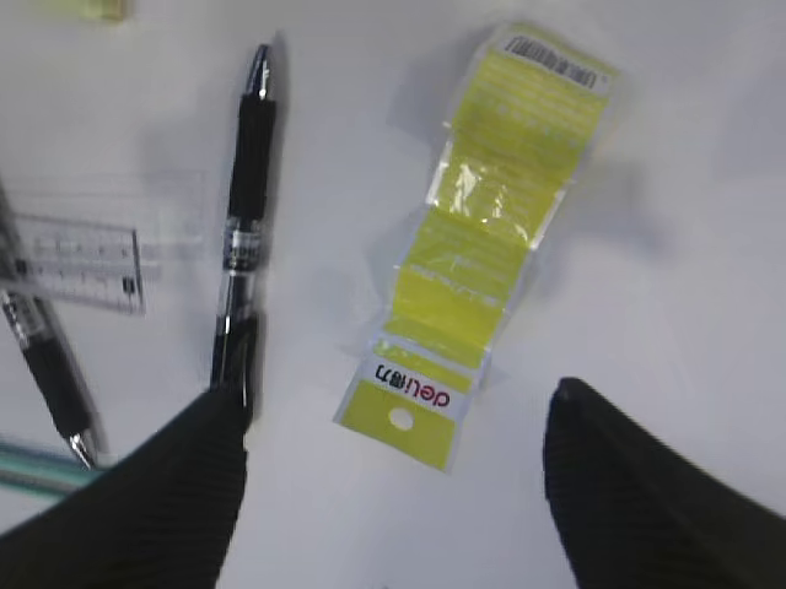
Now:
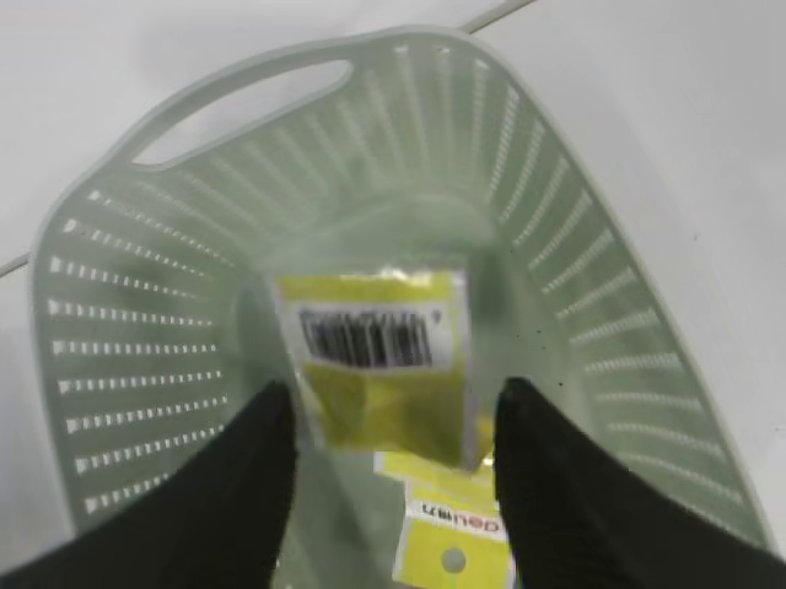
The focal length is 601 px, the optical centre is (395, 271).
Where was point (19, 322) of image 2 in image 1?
out of view
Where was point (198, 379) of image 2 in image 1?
out of view
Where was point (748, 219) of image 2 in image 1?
out of view
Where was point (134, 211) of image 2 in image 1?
out of view
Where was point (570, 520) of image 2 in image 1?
on the gripper
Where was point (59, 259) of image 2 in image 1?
out of view
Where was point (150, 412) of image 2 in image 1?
out of view
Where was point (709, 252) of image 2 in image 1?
out of view
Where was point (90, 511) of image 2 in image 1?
out of view
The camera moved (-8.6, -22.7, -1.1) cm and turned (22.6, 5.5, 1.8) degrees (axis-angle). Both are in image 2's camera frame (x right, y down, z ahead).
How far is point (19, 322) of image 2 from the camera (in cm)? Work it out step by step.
Same point in image 1: out of view, so can't triangulate
Depth by eye ~ 27.1 cm
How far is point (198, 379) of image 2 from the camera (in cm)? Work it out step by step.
Same point in image 1: out of view, so can't triangulate
Depth by eye ~ 22.8 cm
